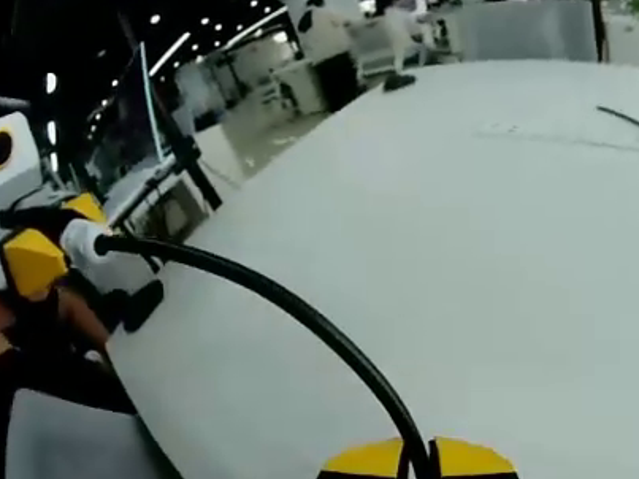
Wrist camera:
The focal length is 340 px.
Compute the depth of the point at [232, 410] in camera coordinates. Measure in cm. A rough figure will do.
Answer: It's roughly 27 cm from the lens.
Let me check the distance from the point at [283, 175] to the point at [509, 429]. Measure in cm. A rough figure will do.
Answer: My estimate is 59 cm.
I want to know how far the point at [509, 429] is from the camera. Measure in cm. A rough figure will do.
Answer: Approximately 16 cm.
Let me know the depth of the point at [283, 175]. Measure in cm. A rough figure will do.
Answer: That's 66 cm.
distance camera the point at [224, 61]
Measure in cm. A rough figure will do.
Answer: The depth is 508 cm.
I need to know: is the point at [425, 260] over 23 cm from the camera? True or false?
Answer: True.
